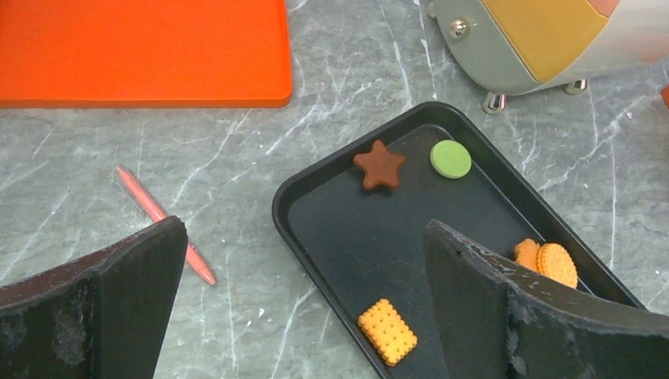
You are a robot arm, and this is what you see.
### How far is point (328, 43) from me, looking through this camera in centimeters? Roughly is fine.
50cm

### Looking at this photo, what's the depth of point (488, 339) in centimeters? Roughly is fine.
9cm

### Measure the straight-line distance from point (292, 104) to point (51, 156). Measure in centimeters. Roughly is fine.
24cm

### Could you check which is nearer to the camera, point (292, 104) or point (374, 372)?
Point (374, 372)

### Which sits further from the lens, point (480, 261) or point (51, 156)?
Point (51, 156)

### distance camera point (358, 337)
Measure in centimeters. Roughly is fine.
34cm

